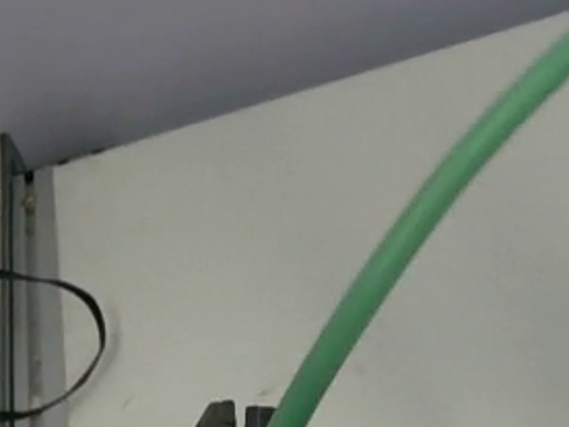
**Question:** Determine whether pixel x=186, y=62 or pixel x=555, y=130 is closer to the camera.
Options: pixel x=555, y=130 | pixel x=186, y=62
**Answer:** pixel x=555, y=130

**Question:** Determine whether pixel x=184, y=176 or pixel x=343, y=275 is closer to the camera.
Options: pixel x=184, y=176 | pixel x=343, y=275
**Answer:** pixel x=343, y=275

**Question:** Determine whether pixel x=541, y=302 or pixel x=285, y=139 is closer to the camera.
Options: pixel x=541, y=302 | pixel x=285, y=139
**Answer:** pixel x=541, y=302

**Question:** In the actual world, pixel x=178, y=42 is how far from pixel x=186, y=62?
**Answer:** 1.9 centimetres

**Question:** How far is pixel x=178, y=42 from where the picture was taken?
Options: 30.8 centimetres | 64.0 centimetres
**Answer:** 64.0 centimetres

